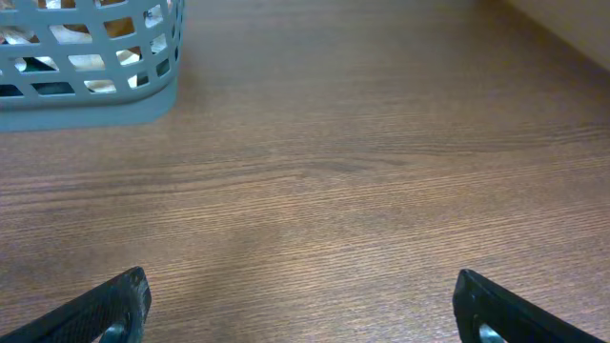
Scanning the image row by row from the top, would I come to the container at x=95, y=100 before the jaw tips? Yes.
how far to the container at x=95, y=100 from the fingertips I'd put it at 10.2 in.
